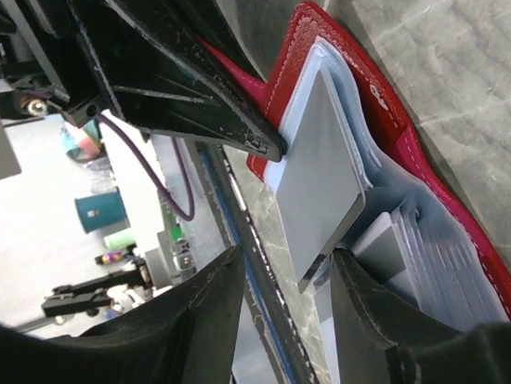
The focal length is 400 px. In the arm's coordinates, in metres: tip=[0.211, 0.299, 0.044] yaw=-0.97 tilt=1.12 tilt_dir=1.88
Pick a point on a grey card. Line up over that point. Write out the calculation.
Grey card: pixel (320, 168)
Where the gripper would land: (315, 244)
Offset right in the picture ≈ -0.009 m
Offset up in the picture ≈ 0.027 m
Picture right, in the arm's axes = (cos(yaw), sin(yaw)) = (cos(-0.97), sin(-0.97)) = (0.565, -0.825)
Picture up, in the arm's axes = (-sin(yaw), cos(yaw)) = (0.825, 0.565)
Move = offset right · picture right + offset up · picture up = -0.009 · (0.565, -0.825) + 0.027 · (0.825, 0.565) = (0.017, 0.023) m
Goal = tip + move = (0.211, 0.299) + (0.017, 0.023) = (0.228, 0.322) m
Length of the move = √(0.017² + 0.023²) = 0.029 m
Lined up before the move (within 0.02 m)? 0.029 ≥ 0.02, so no
